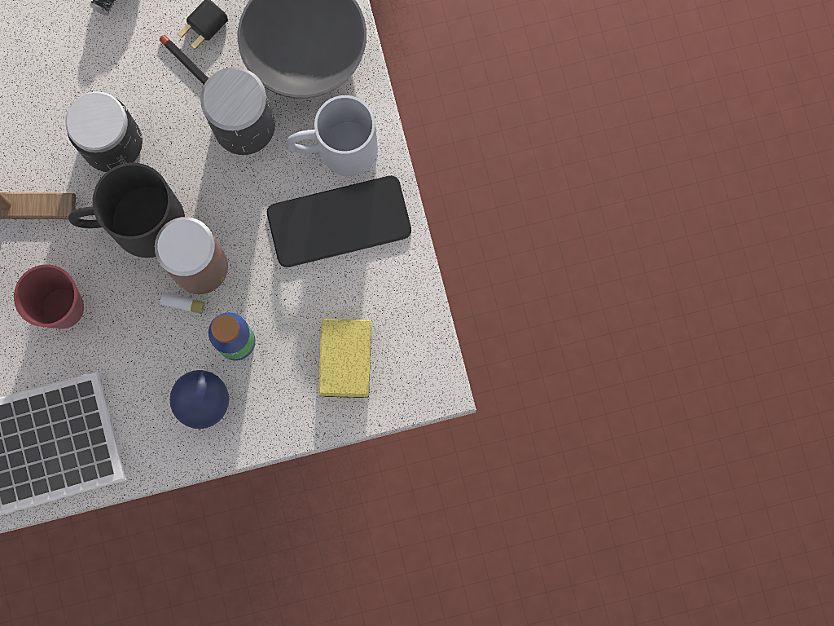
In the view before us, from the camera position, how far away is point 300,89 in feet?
5.87

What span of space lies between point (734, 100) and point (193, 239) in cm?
142.5

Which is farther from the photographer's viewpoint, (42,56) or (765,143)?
(765,143)

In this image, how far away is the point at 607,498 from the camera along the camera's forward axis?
2650 mm

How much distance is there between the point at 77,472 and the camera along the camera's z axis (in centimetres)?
171.3

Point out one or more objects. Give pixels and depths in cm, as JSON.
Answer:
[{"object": "ball", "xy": [199, 399], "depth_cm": 167.6}, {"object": "bottle", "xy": [231, 336], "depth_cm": 165.4}]

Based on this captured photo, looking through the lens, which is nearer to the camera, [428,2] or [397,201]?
[397,201]

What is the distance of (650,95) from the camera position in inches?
109.10

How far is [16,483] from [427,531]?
3.479ft

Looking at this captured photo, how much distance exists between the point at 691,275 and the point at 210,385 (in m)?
1.27

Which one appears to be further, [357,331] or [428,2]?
[428,2]

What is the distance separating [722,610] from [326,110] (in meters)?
1.33

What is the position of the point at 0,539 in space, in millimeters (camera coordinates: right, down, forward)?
(-730, 396, 2645)

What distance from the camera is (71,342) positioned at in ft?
5.76

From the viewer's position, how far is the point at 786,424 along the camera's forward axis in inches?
105.12

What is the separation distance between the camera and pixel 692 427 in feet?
8.76

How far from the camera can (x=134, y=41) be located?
5.954 feet

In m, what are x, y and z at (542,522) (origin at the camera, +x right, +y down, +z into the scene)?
(0.219, 0.368, 2.644)
